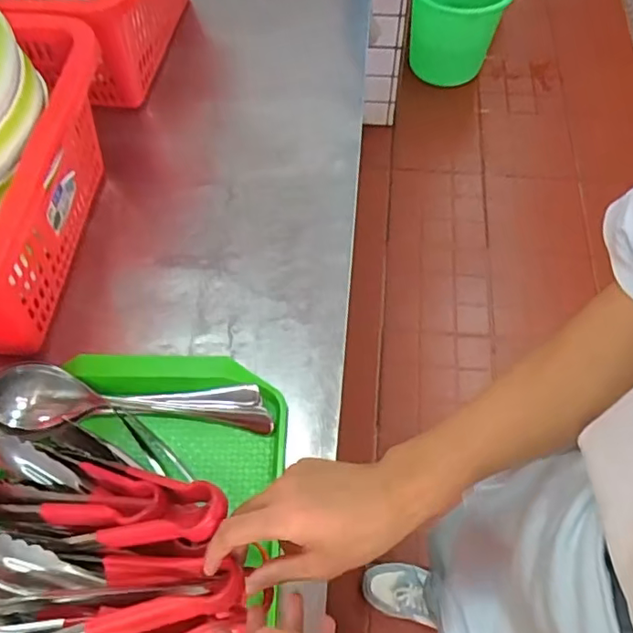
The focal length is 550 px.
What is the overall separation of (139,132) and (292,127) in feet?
0.75

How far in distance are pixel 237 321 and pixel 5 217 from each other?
0.27 m

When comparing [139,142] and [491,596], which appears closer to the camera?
[491,596]

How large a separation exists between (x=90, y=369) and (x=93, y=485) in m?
0.15

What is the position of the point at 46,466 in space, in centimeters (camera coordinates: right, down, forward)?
(-24.1, 13.4, 49.2)

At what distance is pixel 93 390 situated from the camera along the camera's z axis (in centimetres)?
59.3

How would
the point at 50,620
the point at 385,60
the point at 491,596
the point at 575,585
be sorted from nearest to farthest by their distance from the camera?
the point at 575,585
the point at 50,620
the point at 491,596
the point at 385,60

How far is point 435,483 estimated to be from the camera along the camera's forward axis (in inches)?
14.88

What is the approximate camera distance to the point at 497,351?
1.51m

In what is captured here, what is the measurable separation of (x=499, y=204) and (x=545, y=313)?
379 mm

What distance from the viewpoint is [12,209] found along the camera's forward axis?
1.836 ft

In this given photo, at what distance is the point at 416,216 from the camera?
1.64 metres

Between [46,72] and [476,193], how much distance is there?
4.394 feet

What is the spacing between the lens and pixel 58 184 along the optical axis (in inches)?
23.97

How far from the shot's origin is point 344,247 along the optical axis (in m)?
0.73

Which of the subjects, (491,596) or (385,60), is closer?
(491,596)

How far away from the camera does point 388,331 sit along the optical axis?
4.825 feet

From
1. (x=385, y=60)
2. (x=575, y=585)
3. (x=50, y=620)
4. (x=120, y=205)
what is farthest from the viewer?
(x=385, y=60)

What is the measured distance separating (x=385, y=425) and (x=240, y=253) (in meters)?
0.74

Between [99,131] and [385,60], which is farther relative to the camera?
[385,60]

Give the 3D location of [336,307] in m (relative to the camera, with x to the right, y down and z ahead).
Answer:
(0.024, -0.011, 0.665)

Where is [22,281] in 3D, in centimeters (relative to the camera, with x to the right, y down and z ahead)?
(-30.4, -3.6, 56.9)

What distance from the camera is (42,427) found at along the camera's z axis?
572mm
